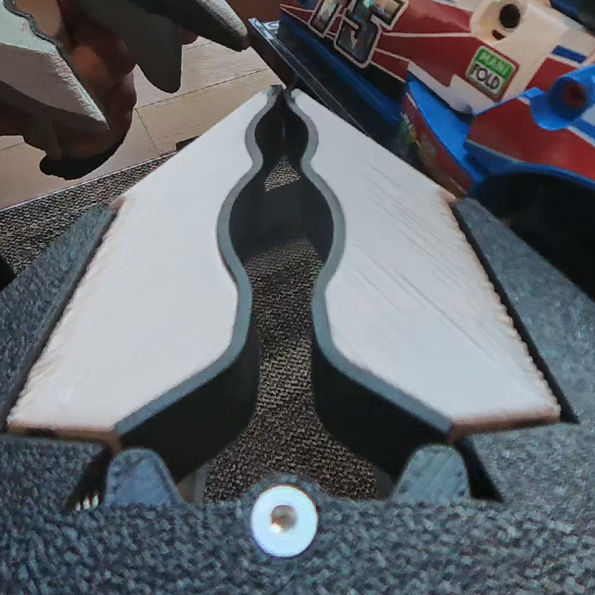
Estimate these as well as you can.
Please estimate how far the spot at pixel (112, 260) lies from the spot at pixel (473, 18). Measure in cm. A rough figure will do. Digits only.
8
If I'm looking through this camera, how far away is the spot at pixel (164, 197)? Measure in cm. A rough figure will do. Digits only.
10
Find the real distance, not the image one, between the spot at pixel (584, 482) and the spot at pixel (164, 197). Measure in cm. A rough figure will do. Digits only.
7
